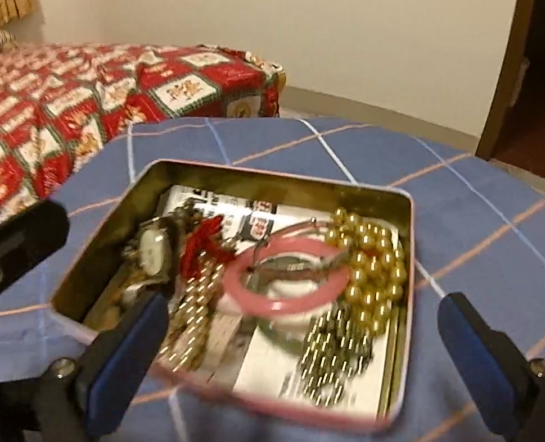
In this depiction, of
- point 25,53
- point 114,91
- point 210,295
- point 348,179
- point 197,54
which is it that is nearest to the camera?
point 210,295

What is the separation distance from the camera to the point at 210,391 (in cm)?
14.1

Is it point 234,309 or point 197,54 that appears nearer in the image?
point 234,309

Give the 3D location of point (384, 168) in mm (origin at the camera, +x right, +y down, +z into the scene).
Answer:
(100, -47, 294)

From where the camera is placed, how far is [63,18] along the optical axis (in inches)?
65.53

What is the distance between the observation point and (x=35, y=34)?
1575 millimetres

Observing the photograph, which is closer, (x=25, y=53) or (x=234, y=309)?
(x=234, y=309)

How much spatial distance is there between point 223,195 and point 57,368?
0.213 metres

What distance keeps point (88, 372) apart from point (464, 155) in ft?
1.119

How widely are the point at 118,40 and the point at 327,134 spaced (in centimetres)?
209.2

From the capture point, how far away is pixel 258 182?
250 mm

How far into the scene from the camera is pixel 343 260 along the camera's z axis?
205 mm

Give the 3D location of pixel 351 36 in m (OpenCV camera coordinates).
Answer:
(0.302, -0.725, 1.191)

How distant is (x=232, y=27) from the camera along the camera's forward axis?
1.412 metres

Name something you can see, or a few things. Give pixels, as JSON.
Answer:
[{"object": "pink round bangle", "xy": [287, 281]}, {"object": "gold bead strand", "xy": [374, 267]}]

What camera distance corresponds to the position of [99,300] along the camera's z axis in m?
0.216

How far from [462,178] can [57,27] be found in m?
2.445

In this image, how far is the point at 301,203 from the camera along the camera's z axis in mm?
253
